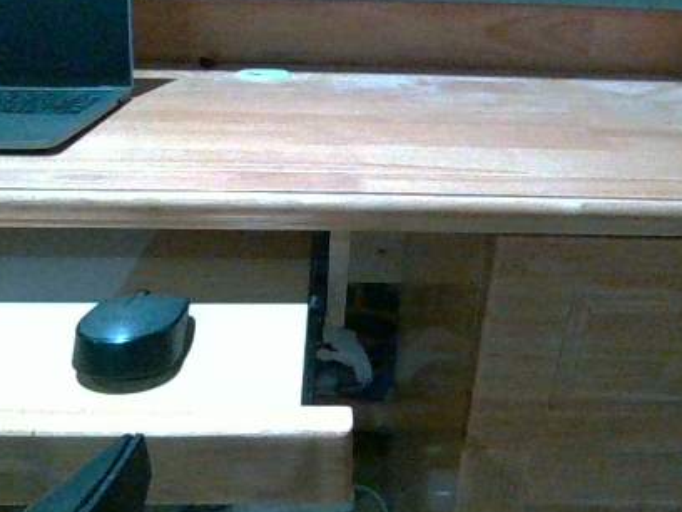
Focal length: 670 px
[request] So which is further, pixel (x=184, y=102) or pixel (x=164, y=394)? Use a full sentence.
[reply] Comparing pixel (x=164, y=394) and pixel (x=184, y=102), the more distant object is pixel (x=184, y=102).
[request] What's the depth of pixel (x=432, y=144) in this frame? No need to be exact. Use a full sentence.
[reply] The camera is separated from pixel (x=432, y=144) by 548 mm.
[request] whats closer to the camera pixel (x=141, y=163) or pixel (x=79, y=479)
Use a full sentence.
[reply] In this photo, of pixel (x=141, y=163) and pixel (x=79, y=479), the one closer to the camera is pixel (x=79, y=479).
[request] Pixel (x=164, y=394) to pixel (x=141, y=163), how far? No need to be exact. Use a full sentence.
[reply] From pixel (x=164, y=394) to pixel (x=141, y=163) it is 198 mm.
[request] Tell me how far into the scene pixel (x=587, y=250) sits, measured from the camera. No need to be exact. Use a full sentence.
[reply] The camera is separated from pixel (x=587, y=250) by 442 mm.
